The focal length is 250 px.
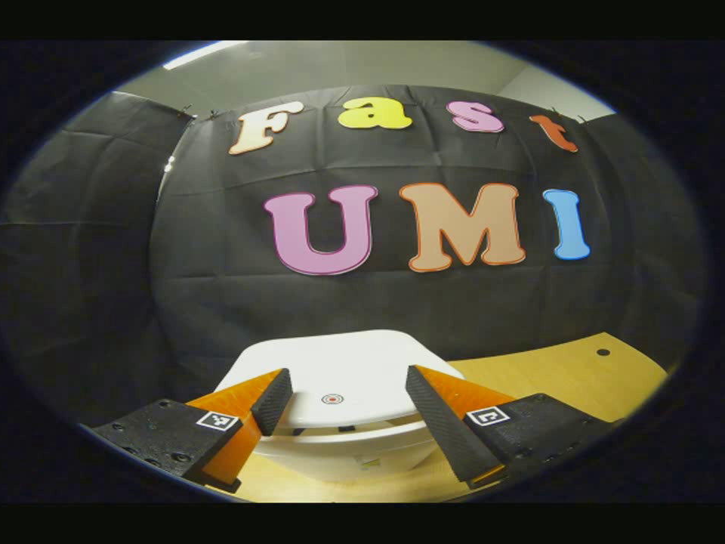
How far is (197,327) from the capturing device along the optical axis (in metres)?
0.65

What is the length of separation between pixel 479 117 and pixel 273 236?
79.6 centimetres

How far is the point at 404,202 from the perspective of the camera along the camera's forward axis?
0.58 metres

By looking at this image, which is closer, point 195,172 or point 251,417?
point 251,417

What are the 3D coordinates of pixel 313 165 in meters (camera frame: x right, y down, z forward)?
(-0.133, -0.344, 0.600)

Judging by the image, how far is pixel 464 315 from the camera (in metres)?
0.62

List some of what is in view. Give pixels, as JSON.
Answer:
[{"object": "wooden tabletop", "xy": [557, 374]}, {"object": "white desktop bin", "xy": [347, 445]}]

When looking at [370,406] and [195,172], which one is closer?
[370,406]

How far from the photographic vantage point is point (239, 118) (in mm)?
606

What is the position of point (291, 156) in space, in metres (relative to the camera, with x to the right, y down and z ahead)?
(-0.205, -0.389, 0.605)

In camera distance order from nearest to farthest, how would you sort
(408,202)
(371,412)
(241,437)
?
(241,437) < (371,412) < (408,202)

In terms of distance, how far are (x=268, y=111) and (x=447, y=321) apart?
0.97m

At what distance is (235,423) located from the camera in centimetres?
6.4

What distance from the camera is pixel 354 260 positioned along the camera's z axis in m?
0.63

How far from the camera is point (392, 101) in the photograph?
0.58 m

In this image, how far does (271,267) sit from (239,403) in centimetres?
59.8

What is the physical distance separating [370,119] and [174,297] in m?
0.92

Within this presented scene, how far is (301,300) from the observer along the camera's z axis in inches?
25.60
